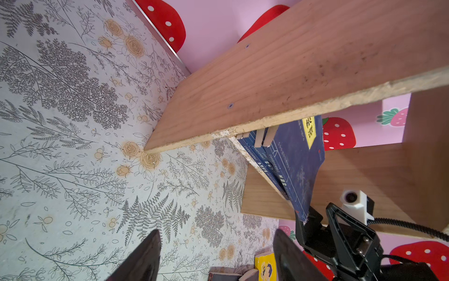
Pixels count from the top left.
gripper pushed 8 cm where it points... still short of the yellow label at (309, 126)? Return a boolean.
True

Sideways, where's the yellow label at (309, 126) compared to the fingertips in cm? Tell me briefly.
From here, 15.6 cm right.

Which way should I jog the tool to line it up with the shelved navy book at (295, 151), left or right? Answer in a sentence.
That's right.

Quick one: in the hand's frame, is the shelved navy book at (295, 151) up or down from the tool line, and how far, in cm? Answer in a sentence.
It's 2.2 cm down.

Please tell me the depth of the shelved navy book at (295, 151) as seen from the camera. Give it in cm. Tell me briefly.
22.9 cm or so.

